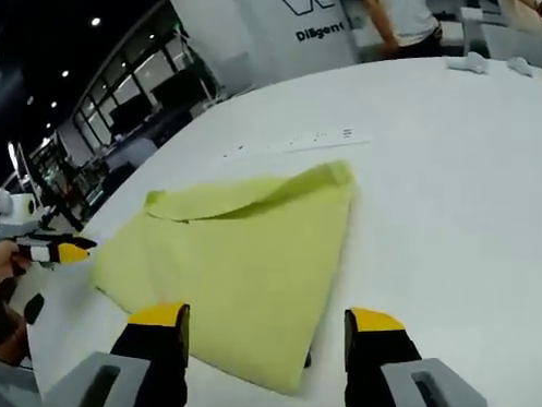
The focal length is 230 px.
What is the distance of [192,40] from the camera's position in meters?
1.918

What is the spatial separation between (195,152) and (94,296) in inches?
15.92

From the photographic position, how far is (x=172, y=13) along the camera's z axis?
2.341 m

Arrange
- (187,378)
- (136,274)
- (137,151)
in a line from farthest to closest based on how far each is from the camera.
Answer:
(137,151), (136,274), (187,378)

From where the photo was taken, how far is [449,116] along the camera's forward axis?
0.256 meters

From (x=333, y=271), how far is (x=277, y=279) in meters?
0.043

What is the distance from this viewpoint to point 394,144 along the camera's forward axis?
257 mm

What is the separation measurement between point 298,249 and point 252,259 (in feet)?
0.140

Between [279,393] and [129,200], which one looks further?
[129,200]

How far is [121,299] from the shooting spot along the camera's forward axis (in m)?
0.219

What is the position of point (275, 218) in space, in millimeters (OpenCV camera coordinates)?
(4, 15, 225)

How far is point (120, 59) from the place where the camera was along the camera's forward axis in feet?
9.861

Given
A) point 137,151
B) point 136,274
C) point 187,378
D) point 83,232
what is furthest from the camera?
point 137,151

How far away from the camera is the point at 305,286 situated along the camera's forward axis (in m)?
0.156

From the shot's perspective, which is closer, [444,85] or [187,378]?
[187,378]

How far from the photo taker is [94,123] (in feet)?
13.709

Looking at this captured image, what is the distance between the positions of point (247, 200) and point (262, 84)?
7.004 feet

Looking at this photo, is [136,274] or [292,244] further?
[136,274]

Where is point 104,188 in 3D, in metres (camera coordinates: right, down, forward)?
(-2.039, -0.187, 2.284)

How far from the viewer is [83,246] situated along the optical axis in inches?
10.14

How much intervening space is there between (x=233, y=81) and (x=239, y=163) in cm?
202.0

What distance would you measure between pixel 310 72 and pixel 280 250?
2.504 meters

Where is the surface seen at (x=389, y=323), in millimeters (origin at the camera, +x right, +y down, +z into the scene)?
(49, 49, 77)
